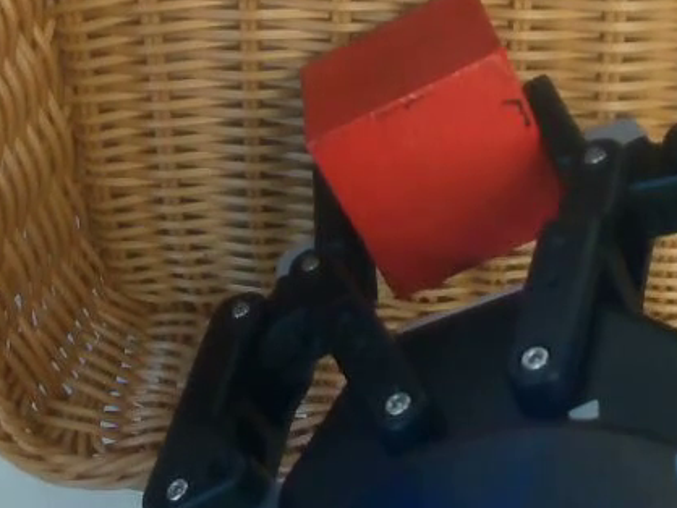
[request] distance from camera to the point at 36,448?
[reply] Estimated at 0.279m.
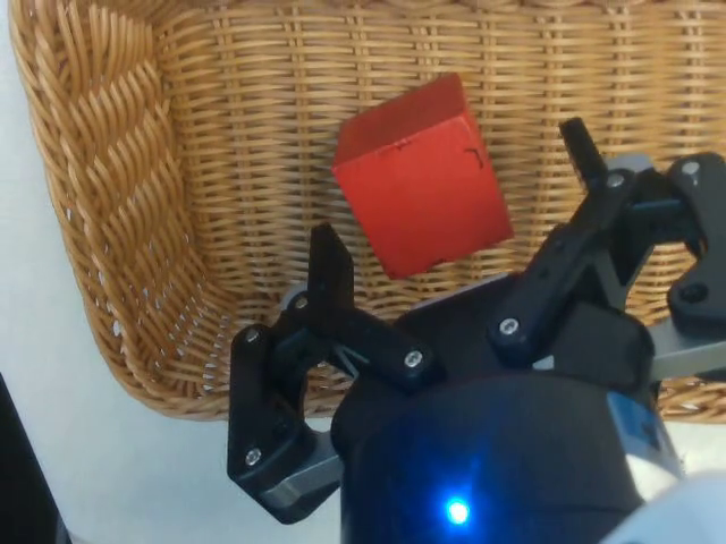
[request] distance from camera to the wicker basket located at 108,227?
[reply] Estimated at 0.260m.
